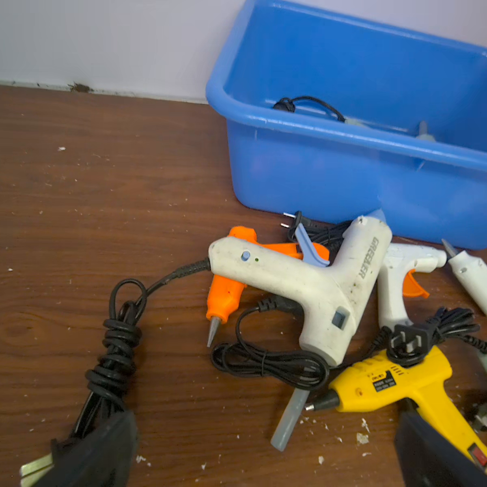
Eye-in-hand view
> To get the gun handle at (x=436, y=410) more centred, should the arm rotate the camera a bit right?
Yes
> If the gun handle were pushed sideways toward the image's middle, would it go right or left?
Left
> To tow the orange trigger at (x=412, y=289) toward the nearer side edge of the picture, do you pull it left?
No
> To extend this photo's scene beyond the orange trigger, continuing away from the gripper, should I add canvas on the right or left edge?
Right
